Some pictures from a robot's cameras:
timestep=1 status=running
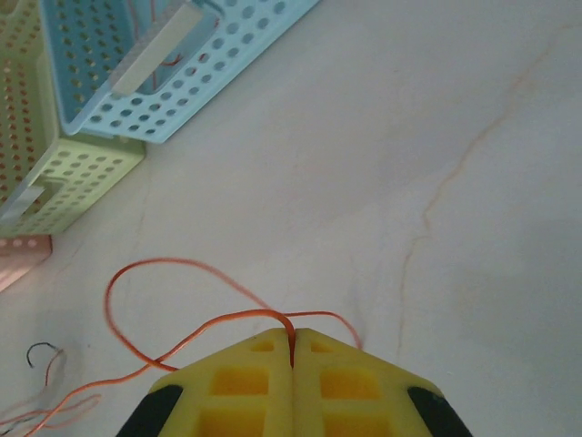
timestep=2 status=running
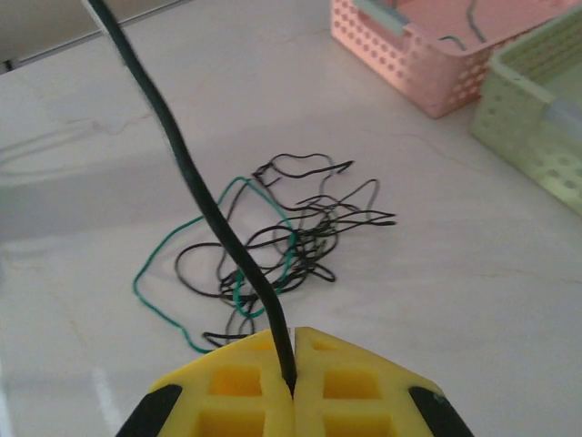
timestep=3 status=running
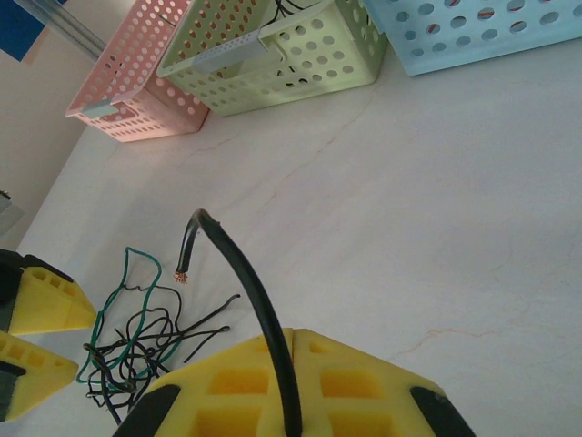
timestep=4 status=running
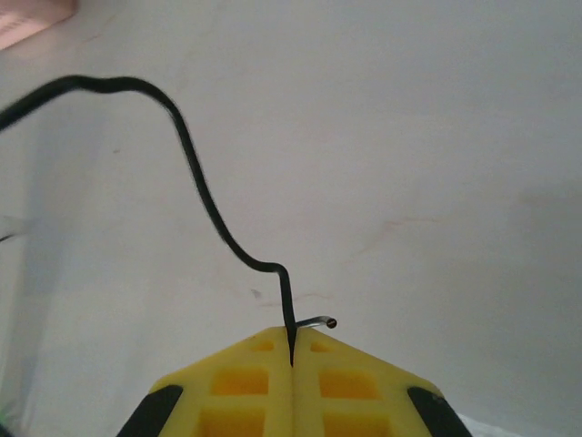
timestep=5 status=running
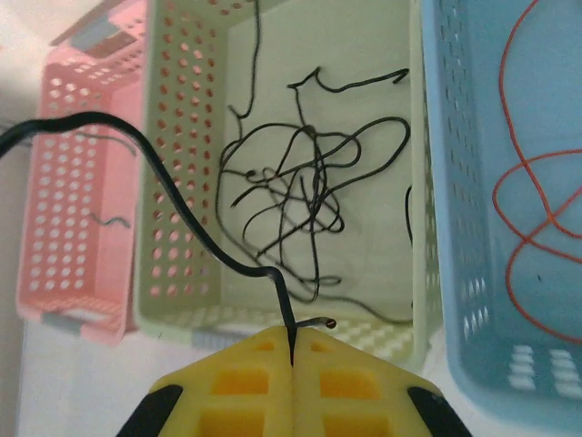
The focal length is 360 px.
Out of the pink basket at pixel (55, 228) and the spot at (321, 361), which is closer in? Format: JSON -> {"value": "spot at (321, 361)"}
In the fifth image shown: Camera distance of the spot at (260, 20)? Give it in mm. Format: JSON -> {"value_mm": 327}
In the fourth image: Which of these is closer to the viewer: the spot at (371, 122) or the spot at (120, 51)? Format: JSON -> {"value": "spot at (371, 122)"}
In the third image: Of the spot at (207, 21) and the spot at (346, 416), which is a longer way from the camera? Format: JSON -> {"value": "spot at (207, 21)"}
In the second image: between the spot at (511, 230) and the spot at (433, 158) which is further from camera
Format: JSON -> {"value": "spot at (433, 158)"}
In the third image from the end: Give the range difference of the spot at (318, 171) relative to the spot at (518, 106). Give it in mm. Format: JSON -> {"value_mm": 71}
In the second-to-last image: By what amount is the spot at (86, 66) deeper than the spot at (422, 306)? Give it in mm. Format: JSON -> {"value_mm": 163}
